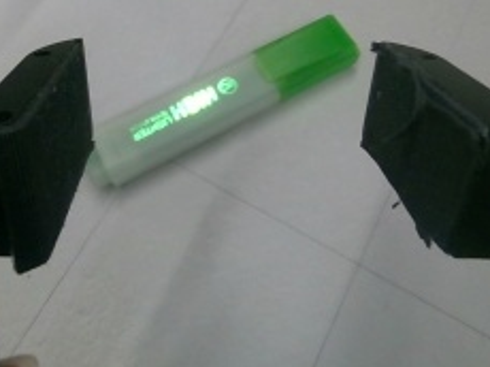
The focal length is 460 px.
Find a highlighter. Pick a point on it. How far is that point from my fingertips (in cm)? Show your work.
Where the fingertips would meet: at (218, 97), depth ≈ 10.8 cm
Highlighter: at (226, 97), depth ≈ 18.6 cm
Ahead = object depth - fingertip depth = 18.6 - 10.8 = 7.8 cm
Right of the fingertips ≈ 0.7 cm
Down from the fingertips ≈ -0.4 cm
Straight-line distance = √(ahead² + right² + down²) = √(7.8² + 0.7² + (-0.4)²) = 7.8 cm
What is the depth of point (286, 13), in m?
0.216
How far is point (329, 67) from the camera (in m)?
0.190
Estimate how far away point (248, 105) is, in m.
0.186
